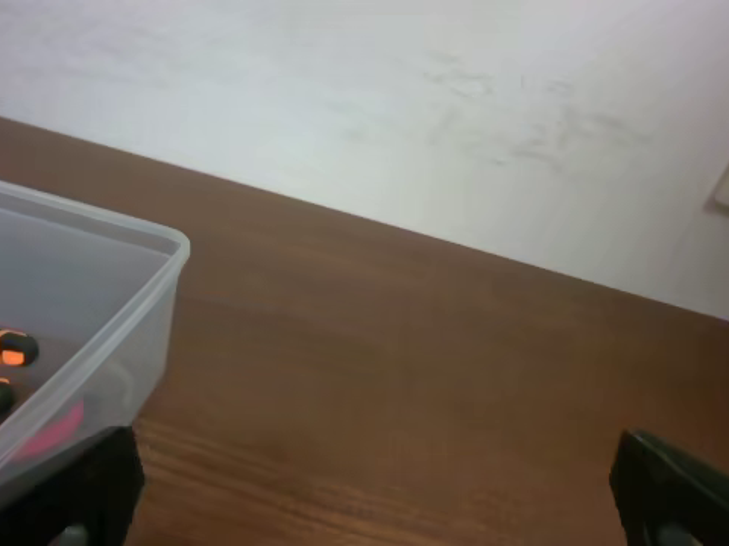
**Question:** How far into the scene is the container, counting from the camera?
**Answer:** 29 centimeters

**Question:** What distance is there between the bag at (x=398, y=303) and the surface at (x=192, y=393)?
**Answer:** I can't see the bag here.

